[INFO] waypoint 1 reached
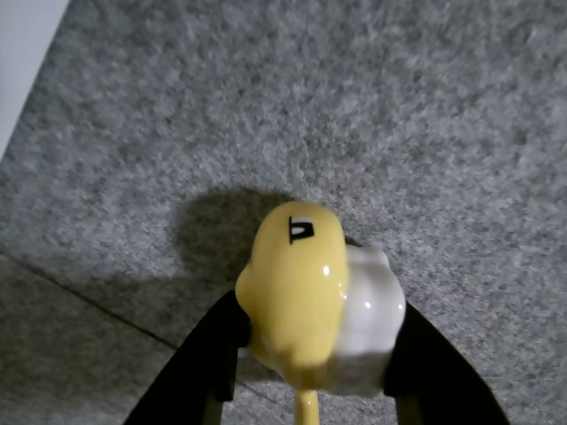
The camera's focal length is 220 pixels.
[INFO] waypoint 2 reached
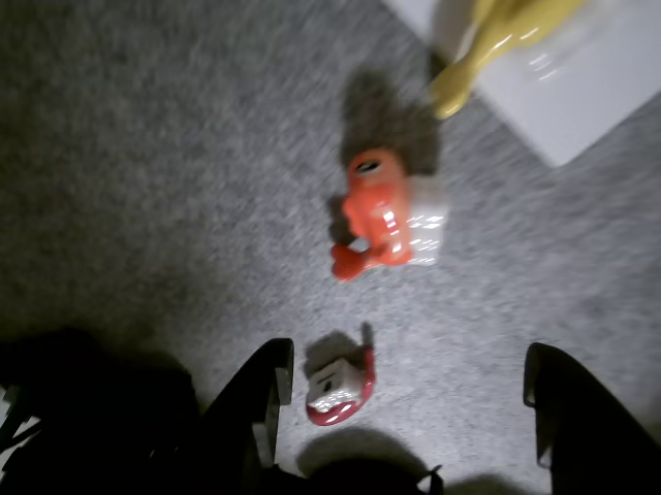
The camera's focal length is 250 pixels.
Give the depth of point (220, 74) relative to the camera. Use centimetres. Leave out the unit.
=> 13.7
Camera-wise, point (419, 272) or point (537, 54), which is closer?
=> point (537, 54)
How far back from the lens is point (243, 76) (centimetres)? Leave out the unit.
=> 13.8
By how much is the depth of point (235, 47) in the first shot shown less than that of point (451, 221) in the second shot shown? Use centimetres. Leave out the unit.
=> 6.6
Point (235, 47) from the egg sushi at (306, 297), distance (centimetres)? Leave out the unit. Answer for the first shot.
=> 11.2
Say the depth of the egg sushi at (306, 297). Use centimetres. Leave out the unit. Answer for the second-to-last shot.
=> 7.4
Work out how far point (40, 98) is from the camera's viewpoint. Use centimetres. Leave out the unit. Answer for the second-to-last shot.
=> 10.7
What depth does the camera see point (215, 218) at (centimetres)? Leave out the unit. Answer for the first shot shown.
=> 12.3
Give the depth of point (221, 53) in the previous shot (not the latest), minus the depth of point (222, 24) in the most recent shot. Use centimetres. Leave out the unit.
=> -2.7
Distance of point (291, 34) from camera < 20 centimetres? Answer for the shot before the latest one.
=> yes
